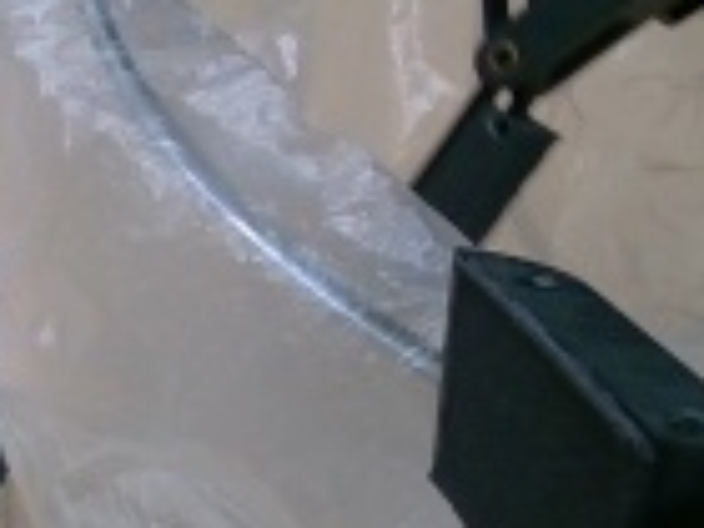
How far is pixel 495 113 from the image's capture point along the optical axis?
0.19 meters

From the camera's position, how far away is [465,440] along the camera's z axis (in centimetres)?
9.9

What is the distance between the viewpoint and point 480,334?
96 mm

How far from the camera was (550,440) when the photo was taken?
8.5 centimetres

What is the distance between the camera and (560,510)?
0.08 meters

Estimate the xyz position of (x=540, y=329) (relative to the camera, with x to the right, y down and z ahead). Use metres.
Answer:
(0.014, 0.005, 0.088)

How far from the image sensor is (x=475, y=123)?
0.19 m

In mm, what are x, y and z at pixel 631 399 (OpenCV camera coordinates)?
(18, 9, 78)

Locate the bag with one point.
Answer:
[193,294]

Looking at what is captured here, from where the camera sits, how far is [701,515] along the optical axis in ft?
0.25

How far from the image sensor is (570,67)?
192mm
